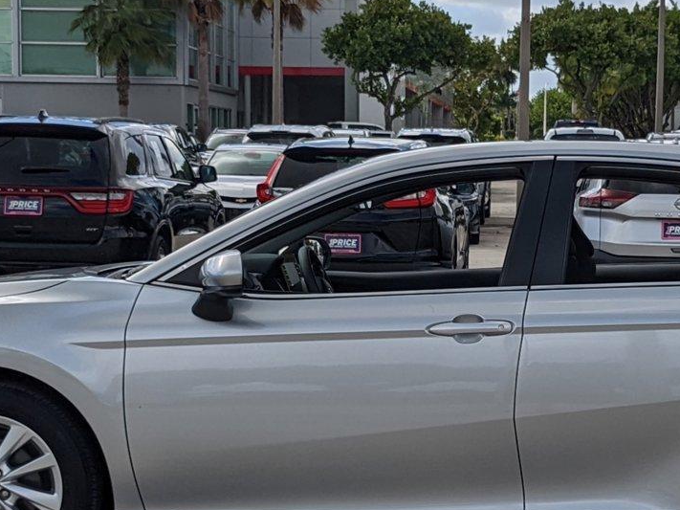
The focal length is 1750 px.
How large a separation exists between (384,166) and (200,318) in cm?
83

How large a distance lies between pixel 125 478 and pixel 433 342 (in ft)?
3.81

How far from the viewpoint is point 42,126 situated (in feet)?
47.5

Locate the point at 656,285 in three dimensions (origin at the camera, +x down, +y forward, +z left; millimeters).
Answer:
(102, 5927, -1080)

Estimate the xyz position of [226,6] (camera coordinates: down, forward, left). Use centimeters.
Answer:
(-972, 6999, 442)

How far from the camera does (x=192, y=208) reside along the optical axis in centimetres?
1681

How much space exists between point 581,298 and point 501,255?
43 cm

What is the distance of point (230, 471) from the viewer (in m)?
5.99

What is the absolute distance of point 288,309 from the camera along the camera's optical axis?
6.05m

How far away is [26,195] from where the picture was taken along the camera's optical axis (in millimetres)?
14507

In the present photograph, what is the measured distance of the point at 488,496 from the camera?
5884mm

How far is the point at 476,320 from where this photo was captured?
589cm

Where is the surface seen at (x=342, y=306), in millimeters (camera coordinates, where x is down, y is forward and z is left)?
(178, 6029, -10)

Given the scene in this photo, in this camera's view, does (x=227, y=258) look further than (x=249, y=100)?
No

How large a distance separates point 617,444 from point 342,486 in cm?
94

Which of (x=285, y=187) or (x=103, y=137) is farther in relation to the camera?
(x=285, y=187)

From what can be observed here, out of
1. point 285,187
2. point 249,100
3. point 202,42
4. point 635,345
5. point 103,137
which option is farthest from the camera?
point 249,100

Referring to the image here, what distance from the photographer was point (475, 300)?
5.95 meters

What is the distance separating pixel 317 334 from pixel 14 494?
3.92ft

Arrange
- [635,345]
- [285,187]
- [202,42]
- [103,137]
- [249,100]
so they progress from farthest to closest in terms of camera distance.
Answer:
[249,100]
[202,42]
[285,187]
[103,137]
[635,345]

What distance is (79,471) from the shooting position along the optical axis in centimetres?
603

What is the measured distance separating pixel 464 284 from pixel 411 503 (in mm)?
863
